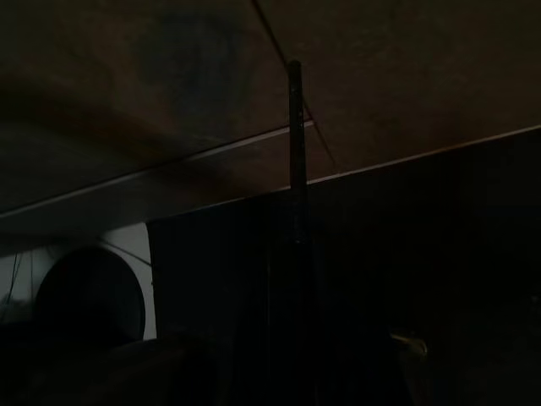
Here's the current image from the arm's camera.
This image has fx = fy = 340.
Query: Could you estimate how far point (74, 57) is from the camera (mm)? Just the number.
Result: 242
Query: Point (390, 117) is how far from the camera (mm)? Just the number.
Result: 410
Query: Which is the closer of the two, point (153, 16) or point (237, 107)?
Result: point (153, 16)
